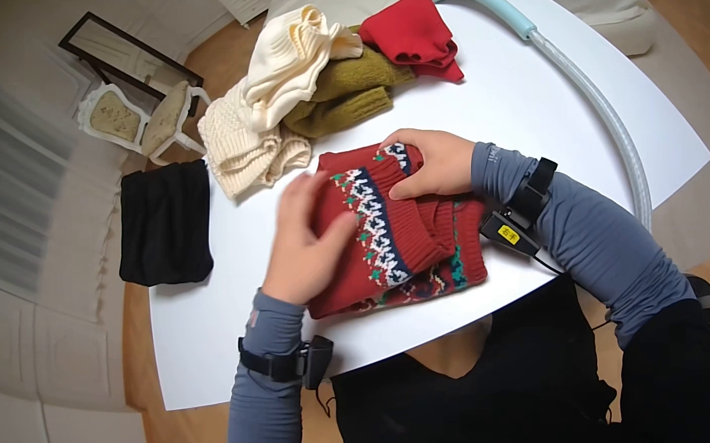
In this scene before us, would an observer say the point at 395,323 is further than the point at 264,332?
Yes

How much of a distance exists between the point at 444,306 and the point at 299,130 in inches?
14.85

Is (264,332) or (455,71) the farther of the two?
(455,71)

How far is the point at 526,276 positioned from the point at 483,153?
0.516ft

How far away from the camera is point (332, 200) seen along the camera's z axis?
1.300 feet

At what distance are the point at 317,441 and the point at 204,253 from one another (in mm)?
983

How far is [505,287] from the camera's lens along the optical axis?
338 millimetres

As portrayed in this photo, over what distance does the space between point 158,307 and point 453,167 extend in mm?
755

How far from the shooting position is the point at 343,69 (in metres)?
0.464

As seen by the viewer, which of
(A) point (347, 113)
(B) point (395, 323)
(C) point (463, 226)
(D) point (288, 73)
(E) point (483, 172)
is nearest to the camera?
(E) point (483, 172)

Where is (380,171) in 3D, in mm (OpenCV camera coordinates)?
(32, -62, 384)

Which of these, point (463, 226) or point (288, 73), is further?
point (288, 73)

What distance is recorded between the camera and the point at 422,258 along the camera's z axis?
0.312m

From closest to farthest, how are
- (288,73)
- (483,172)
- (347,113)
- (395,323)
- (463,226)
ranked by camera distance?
(483,172) < (463,226) < (395,323) < (288,73) < (347,113)

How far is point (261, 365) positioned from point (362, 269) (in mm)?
163

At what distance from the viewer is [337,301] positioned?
1.182ft

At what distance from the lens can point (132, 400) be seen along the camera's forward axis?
6.299ft

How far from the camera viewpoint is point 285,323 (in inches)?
12.45

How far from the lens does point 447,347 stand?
100.0 cm

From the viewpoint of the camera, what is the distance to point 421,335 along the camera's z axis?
367 millimetres

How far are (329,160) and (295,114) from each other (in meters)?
0.112

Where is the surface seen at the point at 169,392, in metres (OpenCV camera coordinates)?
(-0.441, 0.396, 0.549)

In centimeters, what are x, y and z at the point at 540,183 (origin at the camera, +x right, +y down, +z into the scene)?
(18.9, -3.9, 27.6)
